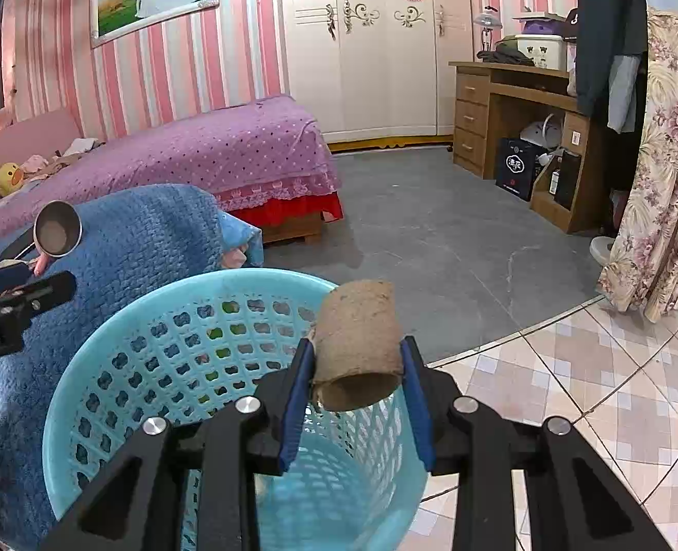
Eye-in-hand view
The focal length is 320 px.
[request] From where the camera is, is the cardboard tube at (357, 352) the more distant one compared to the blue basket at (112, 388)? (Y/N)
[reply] N.
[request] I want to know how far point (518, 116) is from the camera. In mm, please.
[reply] 1513 millimeters.
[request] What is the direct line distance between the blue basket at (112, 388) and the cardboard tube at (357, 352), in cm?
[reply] 22.1 centimeters.
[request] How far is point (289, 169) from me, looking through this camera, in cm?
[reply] 101.2 centimeters.
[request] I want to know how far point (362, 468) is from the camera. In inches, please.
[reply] 11.2 inches.
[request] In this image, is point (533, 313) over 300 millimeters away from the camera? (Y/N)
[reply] Y.
